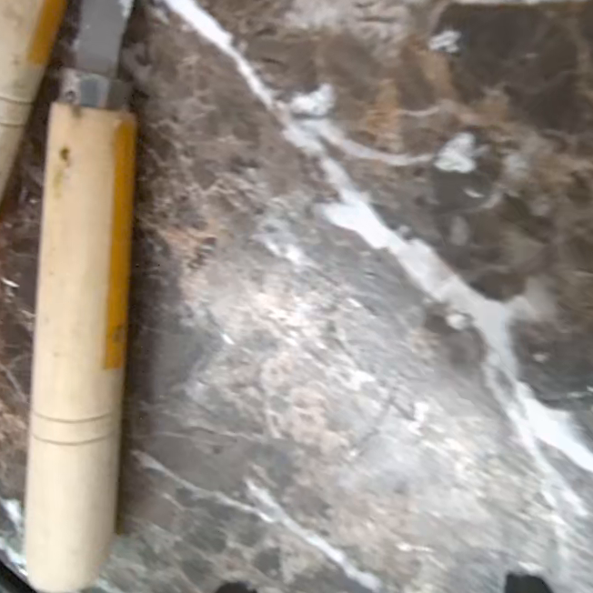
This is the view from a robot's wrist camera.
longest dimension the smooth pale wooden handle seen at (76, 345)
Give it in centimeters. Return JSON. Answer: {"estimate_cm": 12.5}
